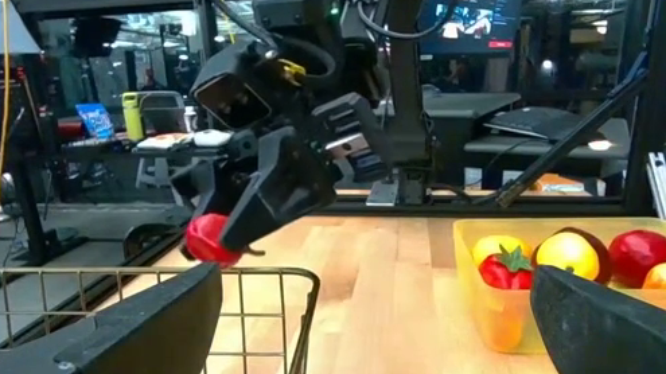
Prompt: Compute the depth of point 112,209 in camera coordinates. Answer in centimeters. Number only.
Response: 337.8

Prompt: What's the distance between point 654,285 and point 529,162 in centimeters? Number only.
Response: 70.0

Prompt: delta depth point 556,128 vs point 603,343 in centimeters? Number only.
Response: 103.7

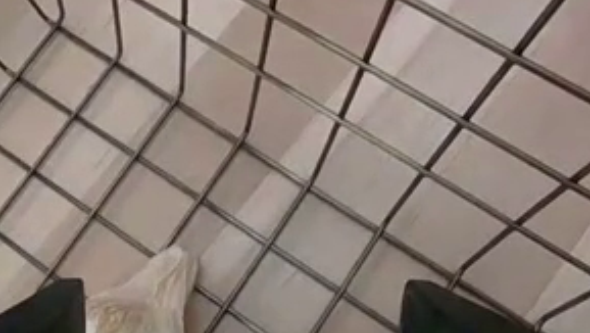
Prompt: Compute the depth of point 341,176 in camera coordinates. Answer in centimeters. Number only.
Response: 23.8

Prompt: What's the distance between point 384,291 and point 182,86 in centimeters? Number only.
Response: 10.1

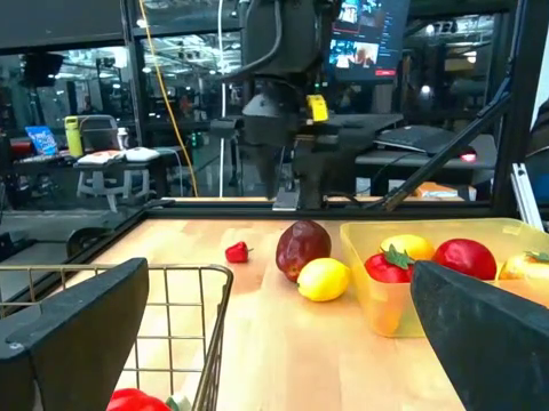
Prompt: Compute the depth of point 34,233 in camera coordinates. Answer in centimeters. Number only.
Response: 280.7

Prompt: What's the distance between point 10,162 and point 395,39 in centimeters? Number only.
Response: 202.0

